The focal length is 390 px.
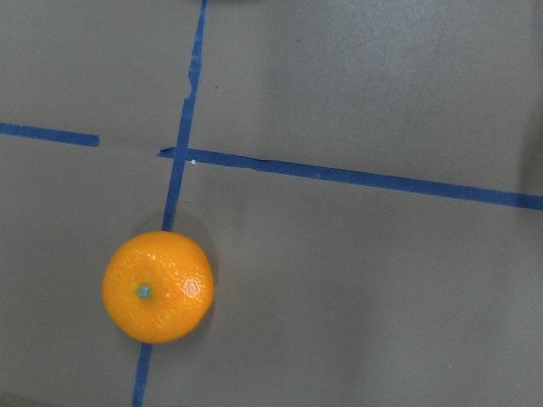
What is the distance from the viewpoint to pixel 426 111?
29.4cm

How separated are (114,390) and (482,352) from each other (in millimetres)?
280

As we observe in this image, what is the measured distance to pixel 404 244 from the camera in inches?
11.43

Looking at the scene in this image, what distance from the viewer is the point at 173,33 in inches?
12.79

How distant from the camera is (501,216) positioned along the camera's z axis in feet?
0.927

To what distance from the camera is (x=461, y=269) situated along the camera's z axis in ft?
0.931

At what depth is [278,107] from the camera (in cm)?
30.9

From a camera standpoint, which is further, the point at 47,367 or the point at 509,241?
the point at 47,367

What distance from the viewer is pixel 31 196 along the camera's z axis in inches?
13.12

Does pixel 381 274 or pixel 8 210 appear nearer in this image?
pixel 381 274

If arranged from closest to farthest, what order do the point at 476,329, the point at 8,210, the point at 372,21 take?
1. the point at 476,329
2. the point at 372,21
3. the point at 8,210

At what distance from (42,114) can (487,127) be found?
0.359 meters

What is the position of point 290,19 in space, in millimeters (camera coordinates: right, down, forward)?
(14, -146, 313)

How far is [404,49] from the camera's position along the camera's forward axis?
299 millimetres

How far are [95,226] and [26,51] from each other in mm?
169

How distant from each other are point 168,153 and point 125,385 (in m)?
0.189

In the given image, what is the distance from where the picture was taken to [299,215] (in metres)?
0.302

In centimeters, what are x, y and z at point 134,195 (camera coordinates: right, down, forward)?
(-11.3, -0.6, 32.1)

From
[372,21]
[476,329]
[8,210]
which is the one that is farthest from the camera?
[8,210]

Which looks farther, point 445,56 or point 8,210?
point 8,210

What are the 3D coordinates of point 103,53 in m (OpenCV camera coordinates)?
(-0.143, -0.126, 0.332)

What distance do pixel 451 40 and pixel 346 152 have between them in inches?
4.52

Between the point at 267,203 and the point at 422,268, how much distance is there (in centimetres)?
12.5
